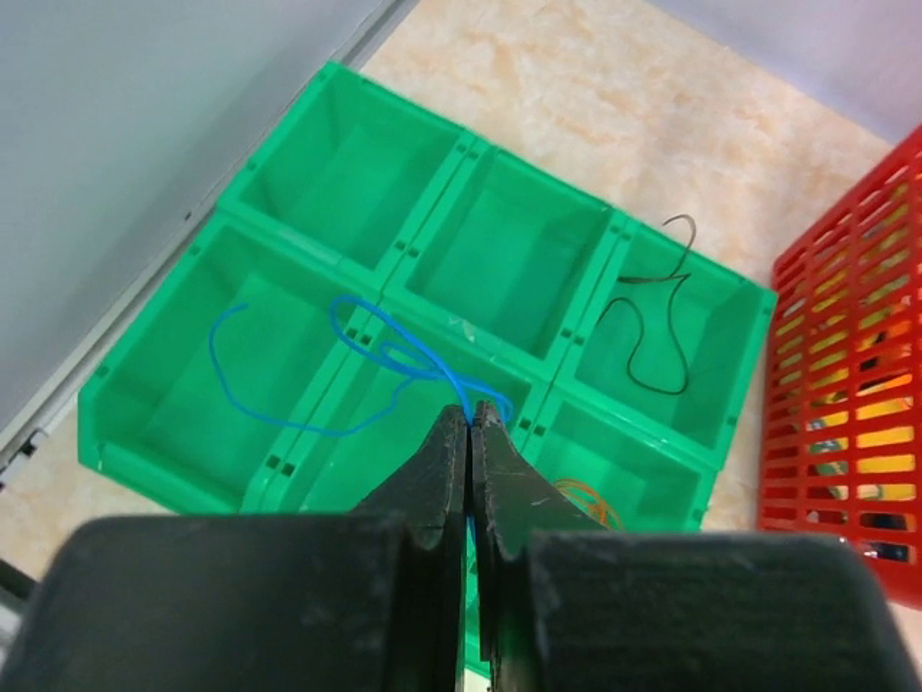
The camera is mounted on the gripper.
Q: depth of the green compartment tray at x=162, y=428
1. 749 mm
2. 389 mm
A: 2
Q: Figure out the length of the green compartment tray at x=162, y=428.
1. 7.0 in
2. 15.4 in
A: 1
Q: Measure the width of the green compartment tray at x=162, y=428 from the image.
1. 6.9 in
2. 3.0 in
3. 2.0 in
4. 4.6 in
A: 4
